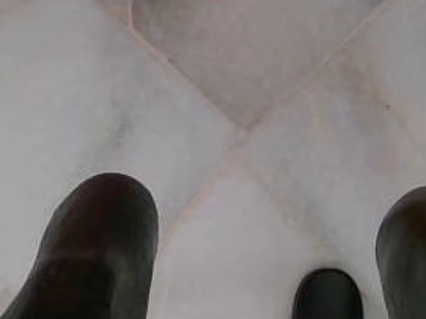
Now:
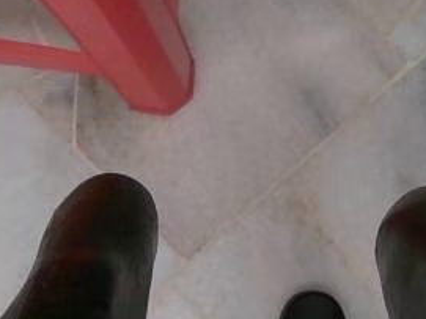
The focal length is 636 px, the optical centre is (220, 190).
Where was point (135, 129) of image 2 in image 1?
[190, 8]
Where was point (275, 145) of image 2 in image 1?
[328, 16]
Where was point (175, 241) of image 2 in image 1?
[234, 113]
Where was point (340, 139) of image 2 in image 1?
[392, 7]
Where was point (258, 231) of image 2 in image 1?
[316, 100]
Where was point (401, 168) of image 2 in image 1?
out of view
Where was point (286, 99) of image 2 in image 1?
out of view
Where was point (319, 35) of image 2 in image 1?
out of view
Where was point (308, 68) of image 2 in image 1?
out of view
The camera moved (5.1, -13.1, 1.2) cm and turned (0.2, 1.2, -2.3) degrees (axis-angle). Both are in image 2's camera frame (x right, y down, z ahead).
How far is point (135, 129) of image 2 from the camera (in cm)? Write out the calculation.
Same point in image 1: (190, 8)
Lens distortion: small
Without the rotation = (190, 8) rotated by (-0.2, -1.2, 2.3) degrees = (184, 9)
Disparity in y = 9 - 129 = -120 px
Pixels from centre = 9 - 190 = -181 px
Depth = (focal length · move down - pixels from centre · move ahead) / disparity = (636 · (-13.1) - (-181) · 1.2) / (-120) = (-8331.6 - (-217.2)) / (-120) = -8114.4 / (-120) = 67.6 cm
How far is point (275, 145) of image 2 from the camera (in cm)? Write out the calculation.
Same point in image 1: (328, 16)
Lens distortion: small
Without the rotation = (328, 16) rotated by (-0.2, -1.2, 2.3) degrees = (321, 23)
Disparity in y = 23 - 145 = -122 px
Pixels from centre = 23 - 190 = -167 px
Depth = (focal length · move down - pixels from centre · move ahead) / disparity = (636 · (-13.1) - (-167) · 1.2) / (-122) = (-8331.6 - (-200.4)) / (-122) = -8131.2 / (-122) = 66.6 cm
